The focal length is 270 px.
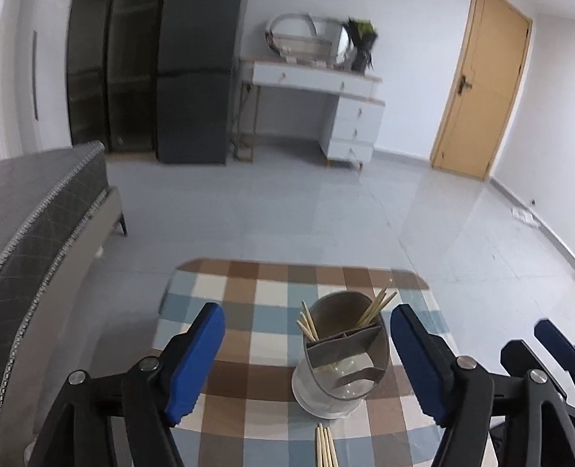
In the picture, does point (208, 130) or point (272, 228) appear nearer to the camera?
point (272, 228)

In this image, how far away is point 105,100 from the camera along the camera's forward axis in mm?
1436

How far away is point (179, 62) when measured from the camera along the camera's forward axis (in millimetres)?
1305

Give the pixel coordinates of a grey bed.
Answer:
(10,239)

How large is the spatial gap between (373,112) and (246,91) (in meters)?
0.964

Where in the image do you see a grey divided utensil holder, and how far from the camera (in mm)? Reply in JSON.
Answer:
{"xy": [343, 358], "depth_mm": 339}

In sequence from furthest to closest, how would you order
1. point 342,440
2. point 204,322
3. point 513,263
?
point 513,263
point 342,440
point 204,322

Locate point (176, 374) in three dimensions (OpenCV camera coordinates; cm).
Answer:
(-3.7, 4.6, 7.6)

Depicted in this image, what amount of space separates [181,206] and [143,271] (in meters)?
0.484

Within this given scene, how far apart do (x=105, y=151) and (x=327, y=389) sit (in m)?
2.144

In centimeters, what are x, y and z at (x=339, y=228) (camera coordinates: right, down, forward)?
(25.9, -2.4, 136.7)

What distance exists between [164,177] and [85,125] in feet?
2.858

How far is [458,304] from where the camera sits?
1.022 meters

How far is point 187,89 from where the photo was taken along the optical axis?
142.2 cm

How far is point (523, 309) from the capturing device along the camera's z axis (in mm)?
1010

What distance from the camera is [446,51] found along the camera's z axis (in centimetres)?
172.5

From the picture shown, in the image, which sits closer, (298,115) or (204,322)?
(204,322)

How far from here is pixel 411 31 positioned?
1.639 meters

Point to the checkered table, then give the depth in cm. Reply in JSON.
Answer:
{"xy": [241, 439], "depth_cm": 30.3}

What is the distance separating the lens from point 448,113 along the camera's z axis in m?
2.113
